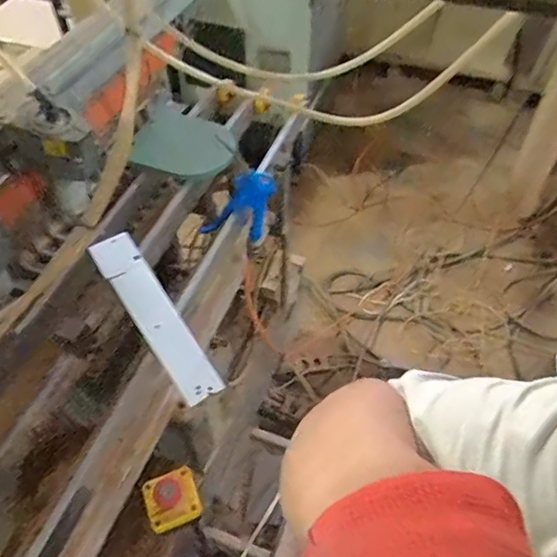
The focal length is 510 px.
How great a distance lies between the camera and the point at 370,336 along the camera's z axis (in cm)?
172.6

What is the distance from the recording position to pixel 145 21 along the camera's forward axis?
704mm

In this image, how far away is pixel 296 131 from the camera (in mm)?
887

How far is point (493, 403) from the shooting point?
29.0 cm

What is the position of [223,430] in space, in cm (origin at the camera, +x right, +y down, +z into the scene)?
(-10.6, 29.5, 99.1)

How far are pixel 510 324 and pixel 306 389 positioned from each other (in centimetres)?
71.9

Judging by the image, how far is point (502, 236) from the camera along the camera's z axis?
191.7 centimetres

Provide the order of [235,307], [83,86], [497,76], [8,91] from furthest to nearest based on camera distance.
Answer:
[497,76]
[235,307]
[83,86]
[8,91]

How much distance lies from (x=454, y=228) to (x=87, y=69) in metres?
1.656

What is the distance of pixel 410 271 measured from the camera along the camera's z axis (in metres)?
1.782

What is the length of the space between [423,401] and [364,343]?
1.423 m

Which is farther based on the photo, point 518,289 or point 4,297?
point 518,289

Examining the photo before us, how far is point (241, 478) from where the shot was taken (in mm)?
1207

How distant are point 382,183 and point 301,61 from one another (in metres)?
0.577

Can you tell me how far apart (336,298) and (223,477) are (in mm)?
791

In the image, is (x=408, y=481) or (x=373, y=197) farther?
(x=373, y=197)

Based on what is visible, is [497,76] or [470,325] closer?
[470,325]

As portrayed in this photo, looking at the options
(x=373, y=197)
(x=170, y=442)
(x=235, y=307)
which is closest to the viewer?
(x=170, y=442)

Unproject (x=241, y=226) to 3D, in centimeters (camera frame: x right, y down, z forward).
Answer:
(-6.2, -8.6, 85.2)

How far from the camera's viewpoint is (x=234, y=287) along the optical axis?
0.914 metres

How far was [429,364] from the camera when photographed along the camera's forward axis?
1673 millimetres

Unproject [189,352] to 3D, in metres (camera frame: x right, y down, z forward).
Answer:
(-0.105, 0.088, 0.605)

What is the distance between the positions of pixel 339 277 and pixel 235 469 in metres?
0.807
